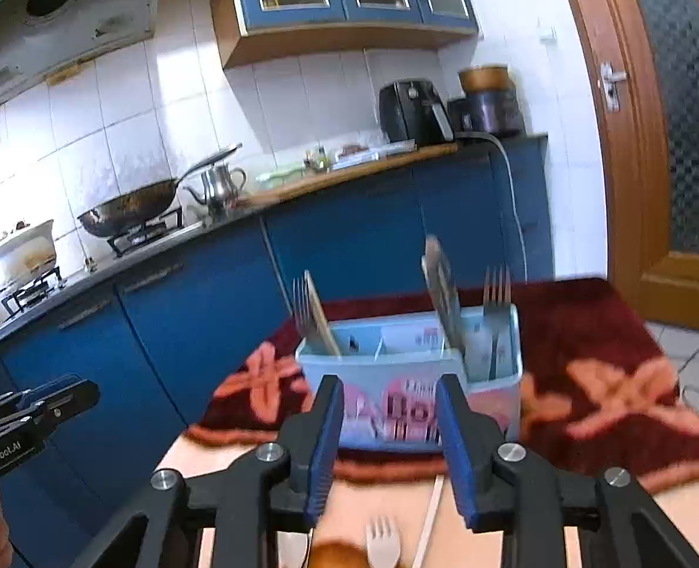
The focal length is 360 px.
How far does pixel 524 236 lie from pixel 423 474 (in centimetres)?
132.7

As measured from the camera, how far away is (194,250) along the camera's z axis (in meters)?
0.76

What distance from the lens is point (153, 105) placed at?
1036 mm

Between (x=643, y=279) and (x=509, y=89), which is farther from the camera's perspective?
(x=509, y=89)

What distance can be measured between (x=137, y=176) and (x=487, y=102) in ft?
4.42

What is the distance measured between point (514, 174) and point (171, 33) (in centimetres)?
144.7

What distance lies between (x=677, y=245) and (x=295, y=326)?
1.35 m

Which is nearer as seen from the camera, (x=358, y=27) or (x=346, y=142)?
(x=358, y=27)

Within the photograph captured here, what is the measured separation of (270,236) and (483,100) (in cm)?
103.4

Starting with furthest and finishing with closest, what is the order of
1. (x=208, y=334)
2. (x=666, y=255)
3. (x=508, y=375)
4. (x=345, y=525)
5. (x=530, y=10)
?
1. (x=530, y=10)
2. (x=666, y=255)
3. (x=208, y=334)
4. (x=508, y=375)
5. (x=345, y=525)

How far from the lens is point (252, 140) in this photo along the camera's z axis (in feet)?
4.09

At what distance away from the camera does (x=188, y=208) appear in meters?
1.16

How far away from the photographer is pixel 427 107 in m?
1.20

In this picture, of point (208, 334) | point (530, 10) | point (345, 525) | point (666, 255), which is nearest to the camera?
point (345, 525)

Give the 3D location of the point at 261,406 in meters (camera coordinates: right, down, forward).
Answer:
(-0.115, 0.154, 0.433)

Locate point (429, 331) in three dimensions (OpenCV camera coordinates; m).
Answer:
(0.073, 0.044, 0.322)

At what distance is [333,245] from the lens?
933 mm

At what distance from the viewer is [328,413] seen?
3.91 inches

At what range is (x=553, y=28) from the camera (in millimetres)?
1019

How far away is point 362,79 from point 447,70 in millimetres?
518

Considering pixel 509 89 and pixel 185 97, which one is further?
pixel 509 89

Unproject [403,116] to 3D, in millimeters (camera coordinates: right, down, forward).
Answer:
(184, -609, 1198)

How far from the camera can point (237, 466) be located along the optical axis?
0.07m
